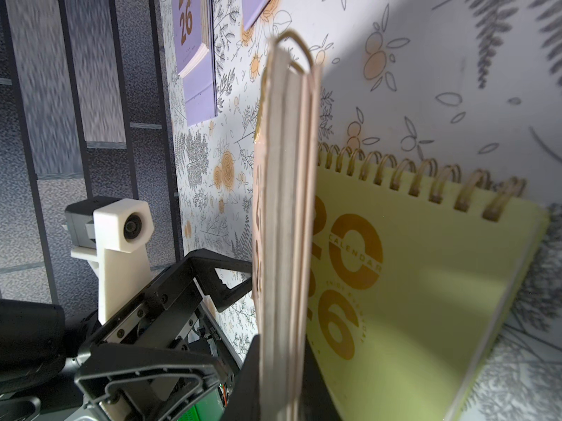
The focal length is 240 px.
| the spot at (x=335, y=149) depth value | 14.4 centimeters. |
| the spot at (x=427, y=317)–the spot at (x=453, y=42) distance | 9.9 centimeters. |
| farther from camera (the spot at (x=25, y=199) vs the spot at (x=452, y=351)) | The spot at (x=25, y=199). |
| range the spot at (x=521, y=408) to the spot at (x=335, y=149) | 12.8 centimeters. |
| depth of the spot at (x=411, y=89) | 10.5 centimeters. |
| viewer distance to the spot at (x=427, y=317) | 9.3 centimeters. |
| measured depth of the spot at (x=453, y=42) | 9.1 centimeters. |
